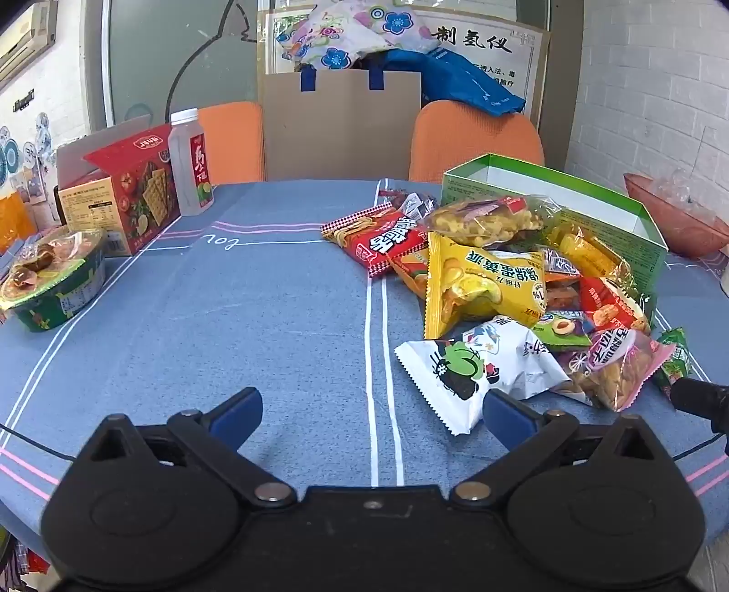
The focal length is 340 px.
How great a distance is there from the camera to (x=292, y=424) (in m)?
0.182

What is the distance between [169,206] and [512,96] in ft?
3.004

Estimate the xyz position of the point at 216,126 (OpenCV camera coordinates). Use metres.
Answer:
(-0.450, -0.529, 0.783)

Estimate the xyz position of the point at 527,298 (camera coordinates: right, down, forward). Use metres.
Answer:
(0.104, -0.009, 0.214)

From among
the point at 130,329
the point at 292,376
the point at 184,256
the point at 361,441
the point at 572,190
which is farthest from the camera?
the point at 572,190

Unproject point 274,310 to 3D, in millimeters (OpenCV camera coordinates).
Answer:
(-80, -1, 262)

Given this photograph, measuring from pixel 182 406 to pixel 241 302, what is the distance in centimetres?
10.8

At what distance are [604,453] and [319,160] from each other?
882mm

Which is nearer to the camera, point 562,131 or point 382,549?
point 382,549

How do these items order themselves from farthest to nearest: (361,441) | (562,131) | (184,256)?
1. (562,131)
2. (184,256)
3. (361,441)

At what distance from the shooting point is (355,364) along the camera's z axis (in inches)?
8.67

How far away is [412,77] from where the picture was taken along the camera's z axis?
28.15 inches

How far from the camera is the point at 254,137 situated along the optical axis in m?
0.787

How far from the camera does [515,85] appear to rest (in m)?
0.867

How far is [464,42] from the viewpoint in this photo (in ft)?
2.574

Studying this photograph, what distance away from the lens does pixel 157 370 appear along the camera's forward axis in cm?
20.4

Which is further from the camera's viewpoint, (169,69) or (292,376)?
(169,69)

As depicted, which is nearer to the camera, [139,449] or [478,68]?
[139,449]

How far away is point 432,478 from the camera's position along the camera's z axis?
15.7 centimetres

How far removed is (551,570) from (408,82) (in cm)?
93.3

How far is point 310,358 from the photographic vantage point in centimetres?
22.3

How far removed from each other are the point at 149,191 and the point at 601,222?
1.736 ft

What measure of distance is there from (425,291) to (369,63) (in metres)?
0.772
